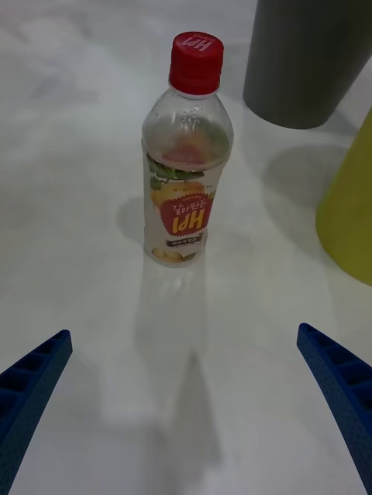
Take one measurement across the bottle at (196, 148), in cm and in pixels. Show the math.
Actual size ≈ 6.3 cm
Edges: (142, 148), (230, 148)
Size in the image = 230 − 142 = 88 px
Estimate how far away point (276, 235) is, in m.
0.367
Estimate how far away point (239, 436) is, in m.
0.250
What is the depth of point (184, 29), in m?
0.635
